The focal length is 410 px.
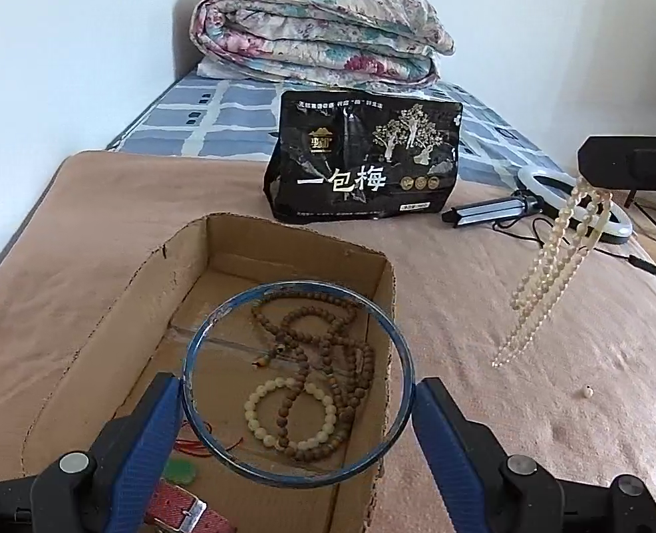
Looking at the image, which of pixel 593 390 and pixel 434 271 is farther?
pixel 434 271

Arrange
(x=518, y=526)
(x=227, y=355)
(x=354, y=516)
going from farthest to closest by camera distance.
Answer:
(x=227, y=355) → (x=354, y=516) → (x=518, y=526)

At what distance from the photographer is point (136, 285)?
0.862 ft

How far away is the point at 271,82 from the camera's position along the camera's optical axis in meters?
1.051

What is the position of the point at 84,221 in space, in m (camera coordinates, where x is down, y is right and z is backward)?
(-0.053, -0.275, -0.406)

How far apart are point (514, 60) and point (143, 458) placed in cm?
192.5

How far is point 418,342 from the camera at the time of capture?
13.67 inches

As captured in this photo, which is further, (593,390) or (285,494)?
(593,390)

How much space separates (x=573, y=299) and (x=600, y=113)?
1.846 meters

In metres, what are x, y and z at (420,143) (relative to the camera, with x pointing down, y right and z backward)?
(-0.150, 0.115, -0.480)

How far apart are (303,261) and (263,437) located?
0.514 feet

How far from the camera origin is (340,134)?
43.6 cm

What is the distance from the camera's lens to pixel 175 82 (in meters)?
1.035

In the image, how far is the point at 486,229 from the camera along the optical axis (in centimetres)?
53.5

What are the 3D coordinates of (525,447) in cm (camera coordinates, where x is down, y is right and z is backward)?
(13.8, 15.7, -27.1)

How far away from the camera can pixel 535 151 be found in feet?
3.205

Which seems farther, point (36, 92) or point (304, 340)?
point (36, 92)

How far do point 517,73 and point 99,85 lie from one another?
1.676 meters

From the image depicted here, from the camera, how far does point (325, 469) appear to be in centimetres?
23.8

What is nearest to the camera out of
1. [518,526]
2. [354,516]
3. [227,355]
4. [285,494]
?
[518,526]

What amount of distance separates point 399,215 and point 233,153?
0.939 ft

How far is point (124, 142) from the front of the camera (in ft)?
2.061

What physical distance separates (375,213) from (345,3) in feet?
2.533
